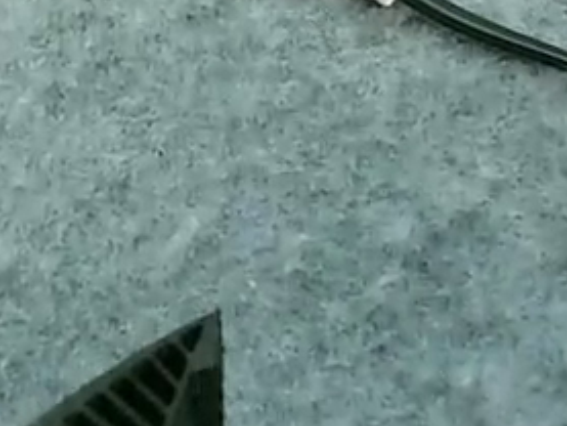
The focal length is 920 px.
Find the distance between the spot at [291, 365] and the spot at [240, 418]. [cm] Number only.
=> 1.4
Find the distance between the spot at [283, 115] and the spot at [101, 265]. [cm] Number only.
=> 4.7
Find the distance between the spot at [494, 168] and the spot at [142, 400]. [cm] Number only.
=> 8.9
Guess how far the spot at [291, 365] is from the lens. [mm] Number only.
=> 171
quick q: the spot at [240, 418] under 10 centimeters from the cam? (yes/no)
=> No.
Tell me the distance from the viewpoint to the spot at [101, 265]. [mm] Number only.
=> 183
